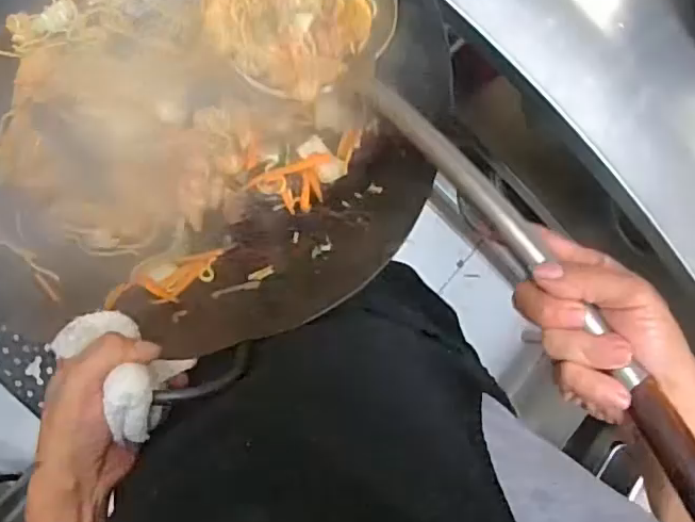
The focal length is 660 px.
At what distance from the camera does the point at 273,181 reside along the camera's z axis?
523 mm

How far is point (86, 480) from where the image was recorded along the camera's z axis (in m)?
0.374

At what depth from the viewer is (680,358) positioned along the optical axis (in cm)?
34.2

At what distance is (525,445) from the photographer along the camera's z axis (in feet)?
1.071

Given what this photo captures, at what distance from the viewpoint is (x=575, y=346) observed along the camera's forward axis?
1.165 feet

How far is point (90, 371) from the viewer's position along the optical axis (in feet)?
1.217

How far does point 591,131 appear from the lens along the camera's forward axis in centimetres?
61.3
